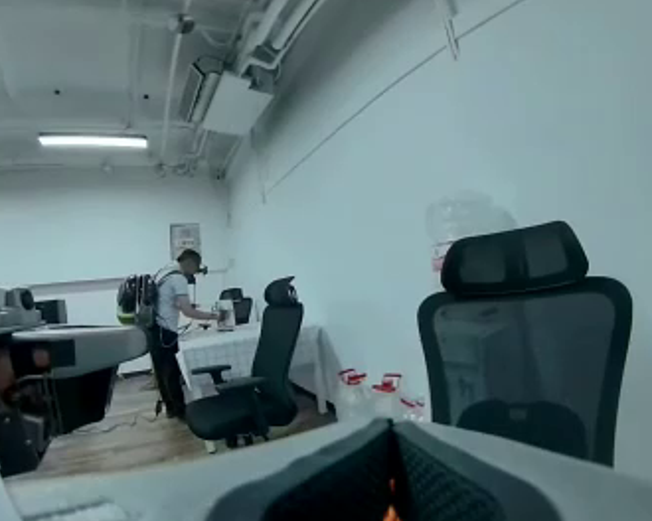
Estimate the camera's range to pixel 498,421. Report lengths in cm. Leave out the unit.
57.9

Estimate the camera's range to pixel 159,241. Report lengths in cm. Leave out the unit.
467.9

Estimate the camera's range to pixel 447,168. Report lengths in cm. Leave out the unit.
129.3

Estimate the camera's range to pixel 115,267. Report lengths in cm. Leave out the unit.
431.0

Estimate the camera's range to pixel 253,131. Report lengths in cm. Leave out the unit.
373.8

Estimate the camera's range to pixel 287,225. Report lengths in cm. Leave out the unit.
287.4

